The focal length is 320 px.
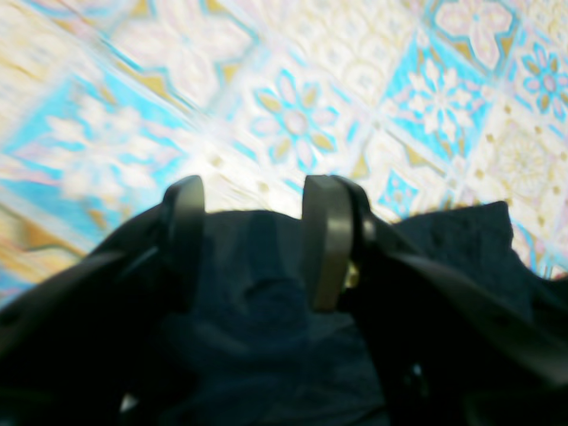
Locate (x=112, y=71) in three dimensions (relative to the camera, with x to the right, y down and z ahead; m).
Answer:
(-0.105, -0.086, 0.190)

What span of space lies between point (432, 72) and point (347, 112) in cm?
8.8

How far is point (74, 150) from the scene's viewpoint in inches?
6.94

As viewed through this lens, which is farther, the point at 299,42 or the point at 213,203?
the point at 299,42

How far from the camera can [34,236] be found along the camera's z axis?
16.3cm

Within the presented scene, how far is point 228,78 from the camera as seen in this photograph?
212mm

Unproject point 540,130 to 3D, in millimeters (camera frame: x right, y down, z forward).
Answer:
(219, -71, 288)

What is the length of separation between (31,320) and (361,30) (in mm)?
273

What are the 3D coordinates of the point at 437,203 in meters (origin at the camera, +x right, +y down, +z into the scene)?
(0.113, -0.007, 0.245)

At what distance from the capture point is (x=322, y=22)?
0.241 metres

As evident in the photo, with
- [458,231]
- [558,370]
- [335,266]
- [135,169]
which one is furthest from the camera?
[458,231]

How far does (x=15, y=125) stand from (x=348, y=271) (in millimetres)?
198

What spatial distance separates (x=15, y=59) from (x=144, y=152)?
0.090 meters

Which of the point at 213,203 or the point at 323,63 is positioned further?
the point at 323,63

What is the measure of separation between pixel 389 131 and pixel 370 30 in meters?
0.082

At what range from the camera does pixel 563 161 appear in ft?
0.951

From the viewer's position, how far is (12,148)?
0.549 ft

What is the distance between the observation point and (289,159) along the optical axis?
0.216 metres

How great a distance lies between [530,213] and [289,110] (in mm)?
213

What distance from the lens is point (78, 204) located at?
0.172 meters

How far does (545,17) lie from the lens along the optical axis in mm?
312

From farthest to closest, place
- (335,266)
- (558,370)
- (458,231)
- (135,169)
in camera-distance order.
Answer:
(458,231)
(135,169)
(335,266)
(558,370)

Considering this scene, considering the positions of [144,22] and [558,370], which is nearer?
[558,370]
